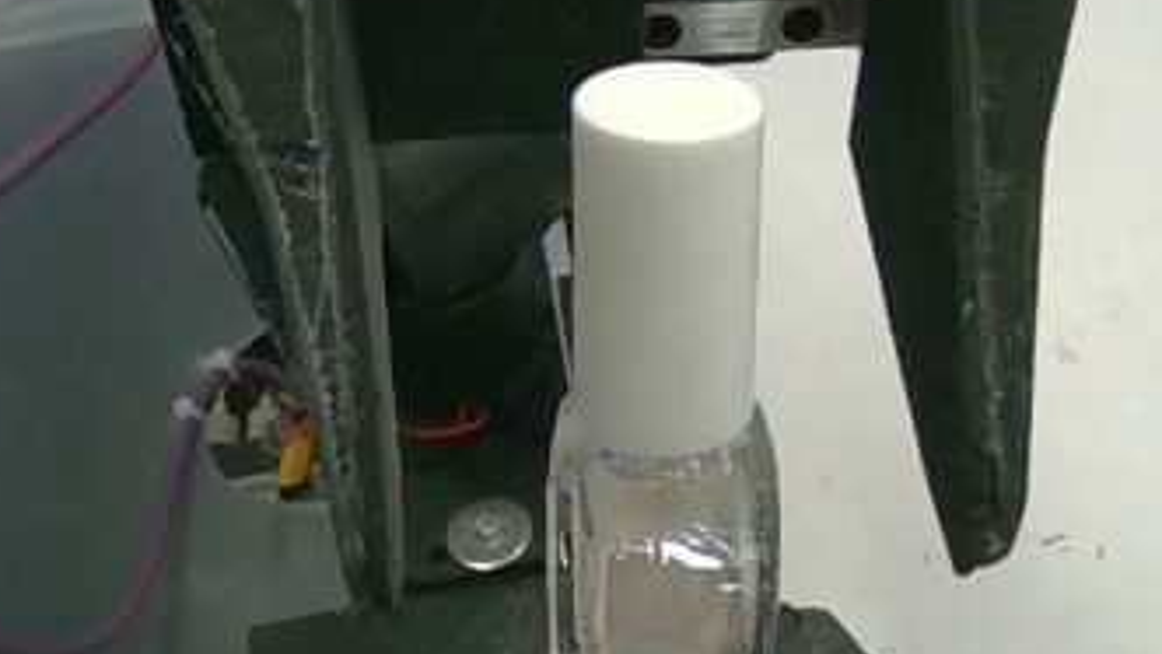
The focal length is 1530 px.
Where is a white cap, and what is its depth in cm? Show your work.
Pixel: (663, 113)
Endpoints: (668, 64), (668, 456)
Apparent size = 456 - 64 = 392 px
Physical size ≈ 3.2 cm
Distance = focal length · physical size / apparent size = 1530 · 3.2 / 392 = 12.5 cm
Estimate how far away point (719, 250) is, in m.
0.120
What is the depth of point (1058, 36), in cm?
15.4
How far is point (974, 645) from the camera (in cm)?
50.3
